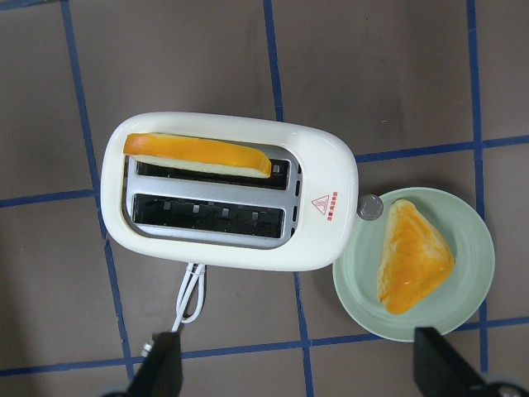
the round grey knob at [369, 207] up/down from approach axis (gripper frame) (millimetres; use signs: + is up):
33
lateral correction for the round grey knob at [369, 207]:
right
sensor-to-round grey knob at [369, 207] distance (millimetres):
345
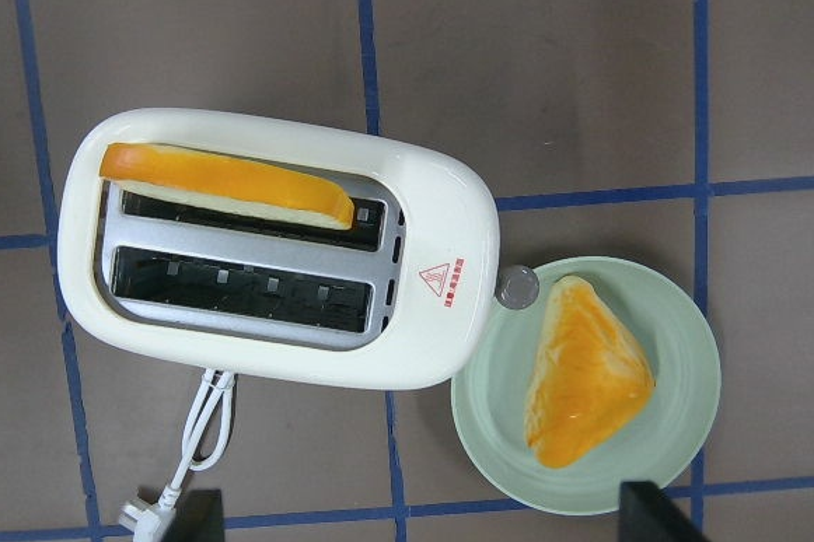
the small round grey knob at [517, 287] up/down from approach axis (gripper frame) (millimetres; count up as positive):
28
lateral correction for the small round grey knob at [517, 287]:
right
sensor-to-small round grey knob at [517, 287] distance (millimetres):
347
